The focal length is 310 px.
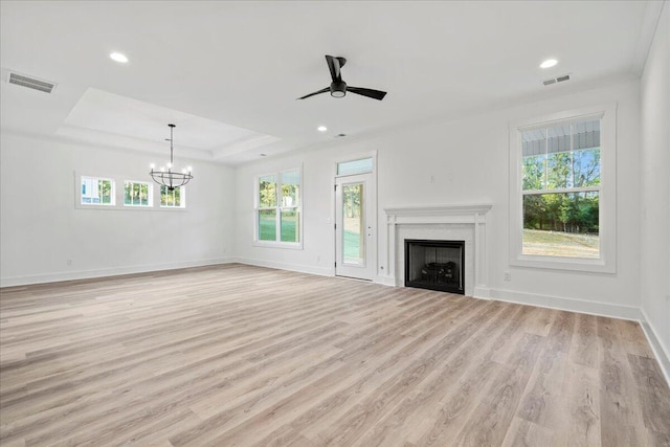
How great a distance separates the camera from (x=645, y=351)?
275 centimetres

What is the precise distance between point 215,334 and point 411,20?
3.55 metres

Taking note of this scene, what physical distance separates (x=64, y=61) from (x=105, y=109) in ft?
7.11

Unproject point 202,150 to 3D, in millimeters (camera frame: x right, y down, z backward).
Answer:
(-3531, -1954, -8250)

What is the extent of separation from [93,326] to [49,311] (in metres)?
1.23

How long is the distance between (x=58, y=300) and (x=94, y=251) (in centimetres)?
242

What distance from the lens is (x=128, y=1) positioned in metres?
2.46

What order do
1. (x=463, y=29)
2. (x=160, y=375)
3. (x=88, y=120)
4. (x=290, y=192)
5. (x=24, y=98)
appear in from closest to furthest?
(x=160, y=375) → (x=463, y=29) → (x=24, y=98) → (x=88, y=120) → (x=290, y=192)

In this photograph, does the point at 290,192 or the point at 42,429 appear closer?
the point at 42,429

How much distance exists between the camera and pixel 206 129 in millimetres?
6371

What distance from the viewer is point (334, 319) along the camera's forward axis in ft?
12.1

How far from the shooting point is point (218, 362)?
101 inches

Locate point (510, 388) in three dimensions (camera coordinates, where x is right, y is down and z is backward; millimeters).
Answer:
(1219, 1149, -2150)

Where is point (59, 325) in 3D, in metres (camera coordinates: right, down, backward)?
(-3.20, 1.18, -3.59)

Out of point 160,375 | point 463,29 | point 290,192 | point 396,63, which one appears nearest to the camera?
point 160,375

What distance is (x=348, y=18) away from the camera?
2.67 meters

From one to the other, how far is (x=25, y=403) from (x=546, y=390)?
346 cm

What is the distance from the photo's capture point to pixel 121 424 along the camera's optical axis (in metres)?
1.77

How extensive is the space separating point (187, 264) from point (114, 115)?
4.18 m

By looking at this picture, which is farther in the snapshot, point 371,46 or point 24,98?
point 24,98

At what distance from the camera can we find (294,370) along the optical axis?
243 centimetres

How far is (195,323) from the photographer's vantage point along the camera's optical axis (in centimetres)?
359
